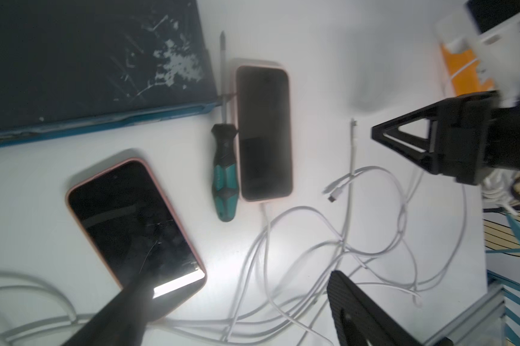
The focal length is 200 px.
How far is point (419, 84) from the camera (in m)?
0.349
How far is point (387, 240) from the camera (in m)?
0.332
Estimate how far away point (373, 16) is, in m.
0.309
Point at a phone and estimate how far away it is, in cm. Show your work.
Location: (120, 207)
Endpoints: (100, 173), (178, 305)
Size in pixels = √((178 − 100)² + (305 − 173)²) = 153 px
Actual size ≈ 15.1 cm
Depth = focal length × actual size / size in pixels = 200 × 15.1 / 153 = 19.7 cm
